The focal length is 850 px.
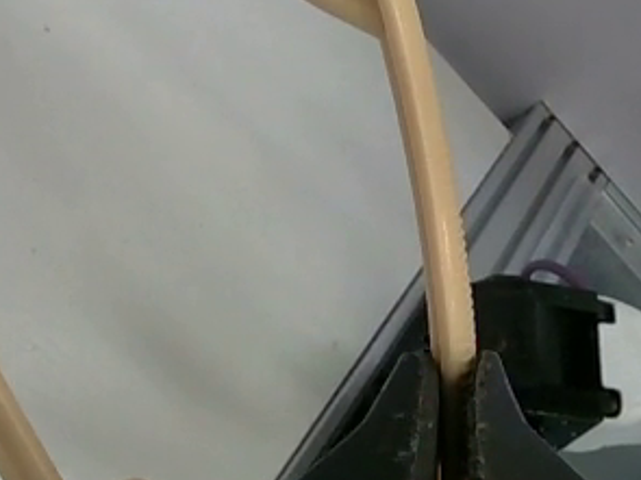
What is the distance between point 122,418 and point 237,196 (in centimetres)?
14.3

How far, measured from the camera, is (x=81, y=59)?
477 millimetres

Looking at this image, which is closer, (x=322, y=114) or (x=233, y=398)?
(x=233, y=398)

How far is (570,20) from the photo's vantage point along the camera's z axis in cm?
61.9

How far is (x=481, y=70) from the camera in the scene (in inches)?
27.01

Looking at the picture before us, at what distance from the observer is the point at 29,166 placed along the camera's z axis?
439mm

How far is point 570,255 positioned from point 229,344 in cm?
29.8

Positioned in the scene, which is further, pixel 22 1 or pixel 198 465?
pixel 22 1

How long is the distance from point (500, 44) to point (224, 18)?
0.768ft

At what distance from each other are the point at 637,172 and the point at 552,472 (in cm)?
63.3

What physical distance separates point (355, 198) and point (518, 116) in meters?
0.217

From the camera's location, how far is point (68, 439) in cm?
39.9

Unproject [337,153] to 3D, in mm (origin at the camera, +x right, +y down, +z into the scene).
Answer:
(13, -55, 547)

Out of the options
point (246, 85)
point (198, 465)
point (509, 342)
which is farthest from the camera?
point (246, 85)

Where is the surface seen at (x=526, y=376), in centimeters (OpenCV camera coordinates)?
(9.1, 6.0, 36.4)

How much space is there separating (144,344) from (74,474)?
0.070m

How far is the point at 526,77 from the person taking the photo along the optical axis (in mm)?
668

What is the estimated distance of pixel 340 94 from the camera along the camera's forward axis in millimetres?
567

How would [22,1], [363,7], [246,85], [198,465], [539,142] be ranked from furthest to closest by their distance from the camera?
1. [539,142]
2. [246,85]
3. [22,1]
4. [198,465]
5. [363,7]

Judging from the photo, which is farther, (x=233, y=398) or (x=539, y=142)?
(x=539, y=142)

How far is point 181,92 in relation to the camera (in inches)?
19.79

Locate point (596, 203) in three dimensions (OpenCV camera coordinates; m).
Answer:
(0.225, -0.030, 0.672)

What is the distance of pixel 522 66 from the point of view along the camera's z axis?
66.3 centimetres
